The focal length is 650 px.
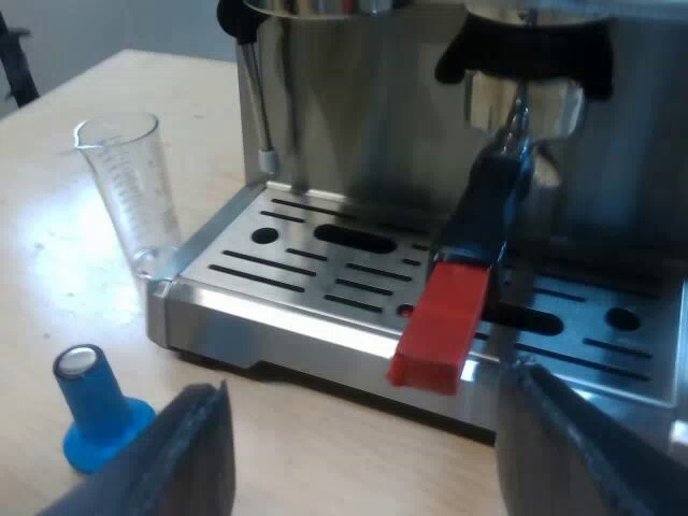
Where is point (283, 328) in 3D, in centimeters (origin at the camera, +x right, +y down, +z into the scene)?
(-4.0, 3.3, 36.9)

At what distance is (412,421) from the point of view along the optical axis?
378mm

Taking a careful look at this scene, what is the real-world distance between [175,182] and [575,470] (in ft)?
1.814

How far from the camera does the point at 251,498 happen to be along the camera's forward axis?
0.346m

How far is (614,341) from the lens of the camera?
1.125ft

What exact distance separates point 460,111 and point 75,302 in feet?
0.977

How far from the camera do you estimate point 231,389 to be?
40.3 cm

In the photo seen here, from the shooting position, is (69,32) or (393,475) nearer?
(393,475)

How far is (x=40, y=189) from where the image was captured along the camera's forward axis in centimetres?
59.5

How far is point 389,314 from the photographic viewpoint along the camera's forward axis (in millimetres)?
366

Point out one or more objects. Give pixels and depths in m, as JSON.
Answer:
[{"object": "blue tamper", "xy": [91, 413], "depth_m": 0.339}, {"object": "machine", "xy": [323, 118], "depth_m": 0.427}, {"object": "holder", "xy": [478, 226], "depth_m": 0.245}, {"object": "desk", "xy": [323, 452], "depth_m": 0.366}]

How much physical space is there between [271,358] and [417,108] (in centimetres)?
17.3

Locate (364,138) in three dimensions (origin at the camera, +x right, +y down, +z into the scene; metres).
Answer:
(0.007, -0.085, 0.424)

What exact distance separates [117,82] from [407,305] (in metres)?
0.565

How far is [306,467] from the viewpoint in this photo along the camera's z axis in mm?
359

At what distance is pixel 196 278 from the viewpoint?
1.298 ft

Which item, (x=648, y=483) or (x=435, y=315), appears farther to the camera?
(x=435, y=315)

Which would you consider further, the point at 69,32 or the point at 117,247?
the point at 69,32
